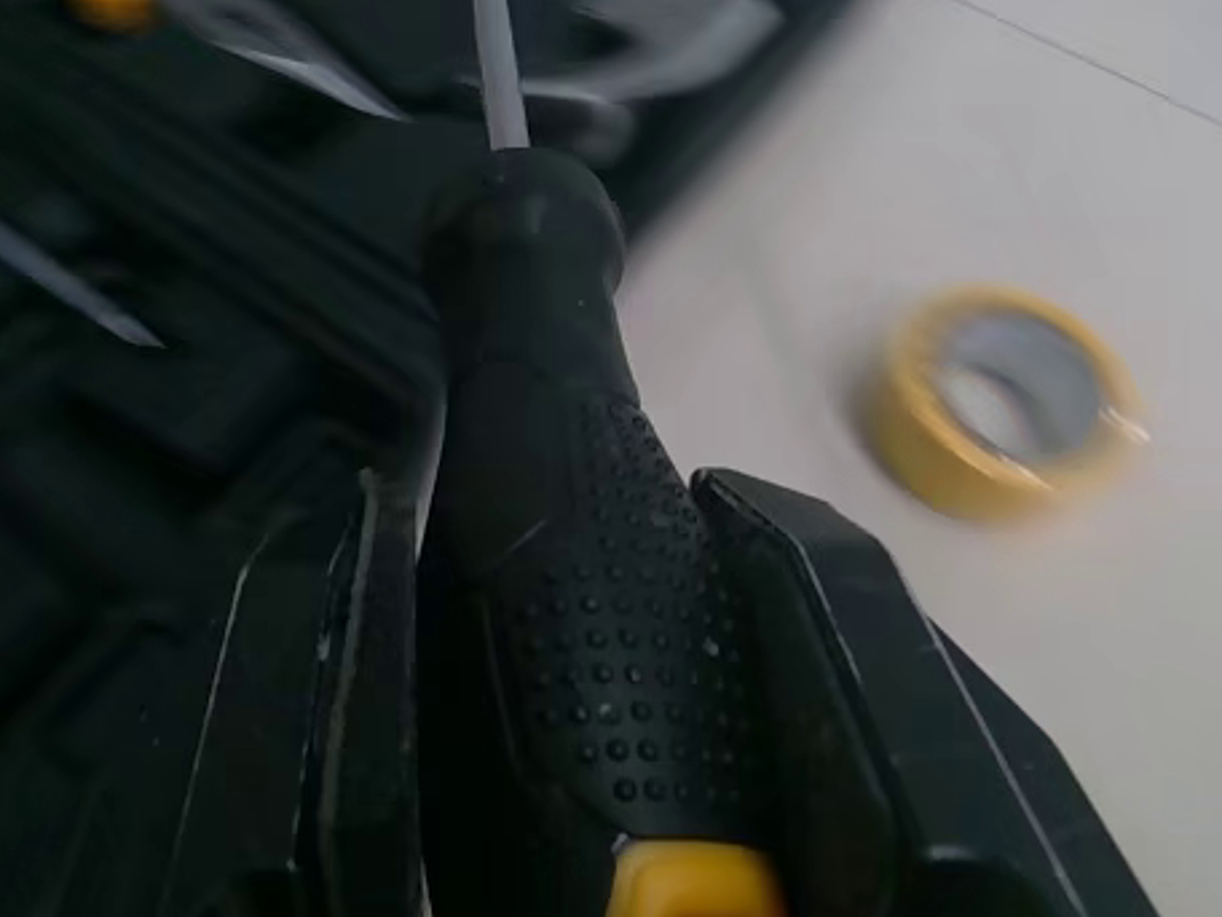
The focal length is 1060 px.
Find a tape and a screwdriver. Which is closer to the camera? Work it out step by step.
Tape: pixel (1003, 411), depth ≈ 22.1 cm
Screwdriver: pixel (593, 719), depth ≈ 6.6 cm
Depths: 6.6 < 22.1
Closer: screwdriver
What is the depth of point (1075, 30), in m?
0.291
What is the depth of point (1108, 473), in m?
0.216
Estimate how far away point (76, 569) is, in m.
0.178
